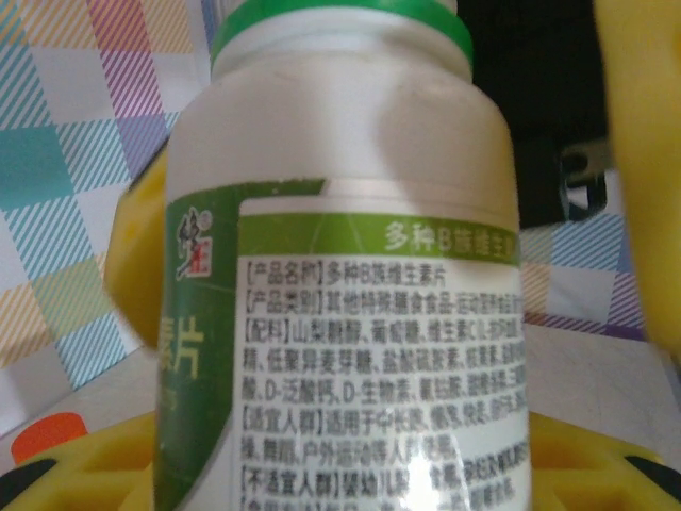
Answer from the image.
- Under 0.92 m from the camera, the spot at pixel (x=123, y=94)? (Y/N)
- Y.
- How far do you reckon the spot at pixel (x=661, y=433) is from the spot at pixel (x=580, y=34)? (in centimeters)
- Straight line: 50.5 cm.
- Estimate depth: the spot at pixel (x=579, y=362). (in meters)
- About 0.544 m from the camera.
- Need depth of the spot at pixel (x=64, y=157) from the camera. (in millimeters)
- The depth is 533 mm.
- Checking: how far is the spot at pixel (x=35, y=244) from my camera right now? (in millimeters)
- 511 mm from the camera.
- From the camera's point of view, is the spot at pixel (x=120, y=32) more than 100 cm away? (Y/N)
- N.
